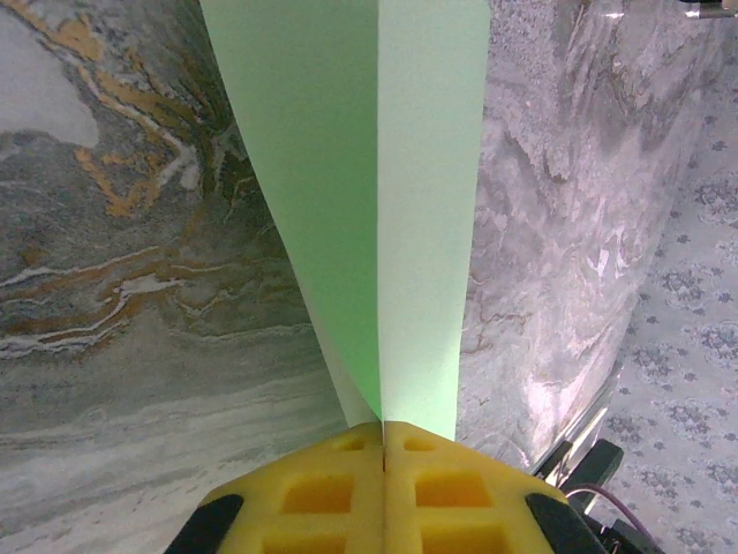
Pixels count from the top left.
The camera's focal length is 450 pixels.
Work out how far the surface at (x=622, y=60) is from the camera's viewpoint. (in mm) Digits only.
232
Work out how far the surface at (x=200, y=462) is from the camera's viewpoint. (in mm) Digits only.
110
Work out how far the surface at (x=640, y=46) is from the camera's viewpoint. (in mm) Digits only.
244
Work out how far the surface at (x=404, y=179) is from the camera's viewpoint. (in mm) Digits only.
89
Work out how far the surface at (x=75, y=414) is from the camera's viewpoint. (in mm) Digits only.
83
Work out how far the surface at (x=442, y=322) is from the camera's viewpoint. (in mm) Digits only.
111
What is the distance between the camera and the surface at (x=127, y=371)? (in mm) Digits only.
88
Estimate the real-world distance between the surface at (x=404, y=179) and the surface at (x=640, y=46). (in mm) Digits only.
235
